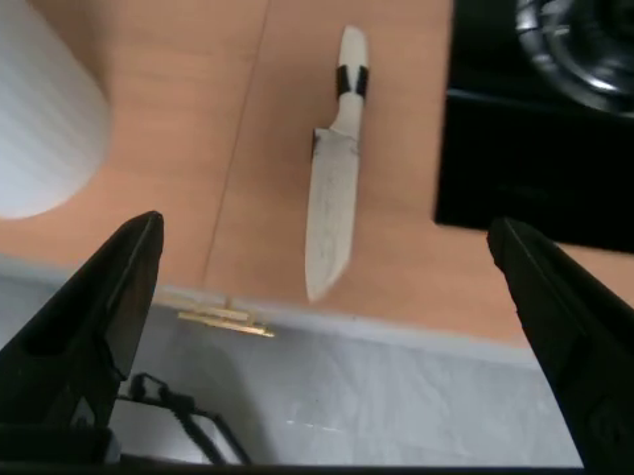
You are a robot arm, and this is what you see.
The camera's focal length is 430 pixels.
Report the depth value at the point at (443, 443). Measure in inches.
42.4in

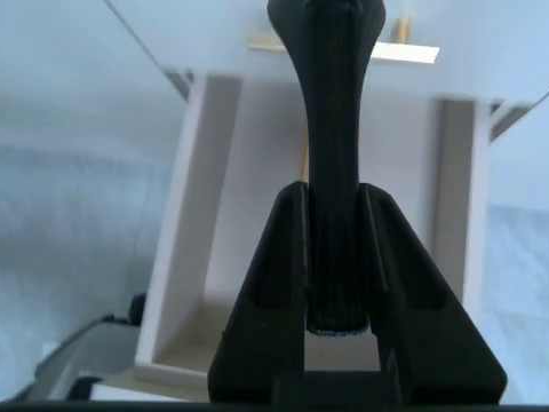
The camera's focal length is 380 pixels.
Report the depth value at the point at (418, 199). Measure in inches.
20.7in

